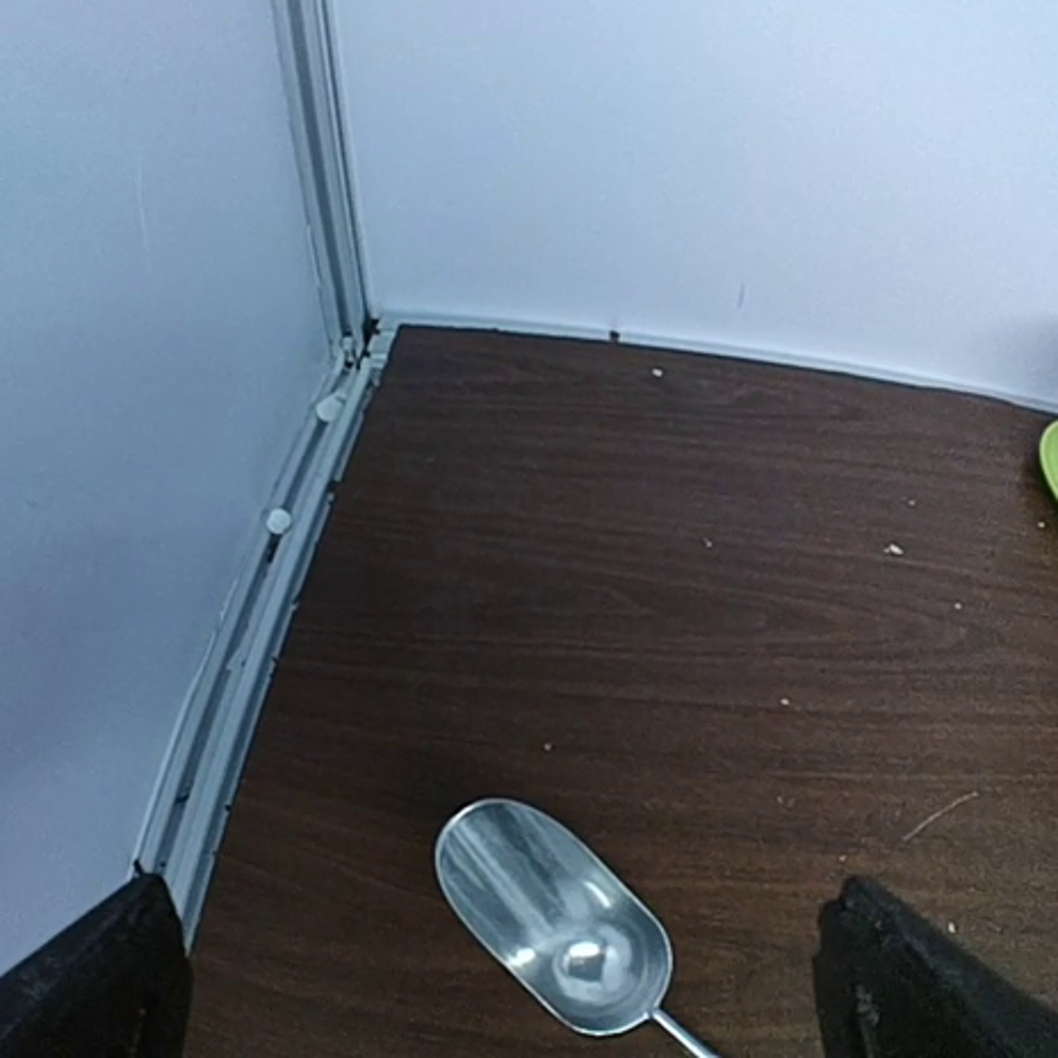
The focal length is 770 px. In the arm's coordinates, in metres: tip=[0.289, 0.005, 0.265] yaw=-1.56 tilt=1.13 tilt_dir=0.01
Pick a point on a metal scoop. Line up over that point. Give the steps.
Metal scoop: at (527, 888)
Where the gripper would land: (502, 1032)
Offset right in the picture ≈ 0.010 m
Offset up in the picture ≈ 0.056 m
Picture right, in the arm's axes = (cos(yaw), sin(yaw)) = (cos(-1.56), sin(-1.56)) = (0.011, -1.000)
Picture up, in the arm's axes = (-sin(yaw), cos(yaw)) = (1.000, 0.011)
Move = offset right × picture right + offset up × picture up = 0.010 × (0.011, -1.000) + 0.056 × (1.000, 0.011) = (0.056, -0.009) m
New position = tip + move = (0.289, 0.005) + (0.056, -0.009) = (0.345, -0.004) m
Length of the move = √(0.056² + (-0.009)²) = 0.057 m
Lined up to begin with (within 0.02 m)? 0.057 ≥ 0.02, so no
